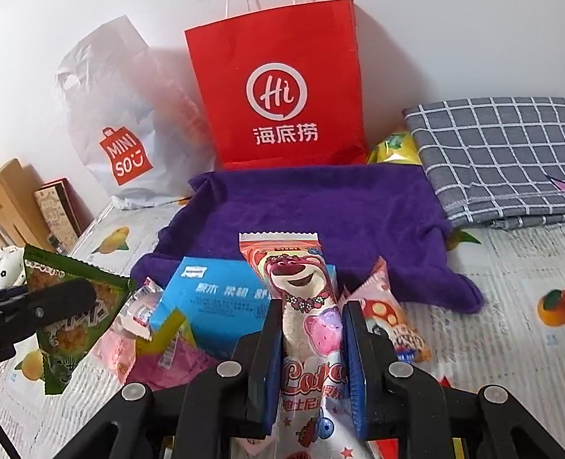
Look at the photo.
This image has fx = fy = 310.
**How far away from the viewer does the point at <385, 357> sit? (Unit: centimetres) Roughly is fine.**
8 centimeters

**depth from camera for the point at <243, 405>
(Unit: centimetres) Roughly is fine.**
7 centimeters

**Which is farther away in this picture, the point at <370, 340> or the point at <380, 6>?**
the point at <380, 6>

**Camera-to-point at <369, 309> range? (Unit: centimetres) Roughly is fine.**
22 centimeters

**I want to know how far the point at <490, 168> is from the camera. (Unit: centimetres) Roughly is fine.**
36 centimeters

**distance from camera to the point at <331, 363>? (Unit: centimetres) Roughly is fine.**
10 centimeters

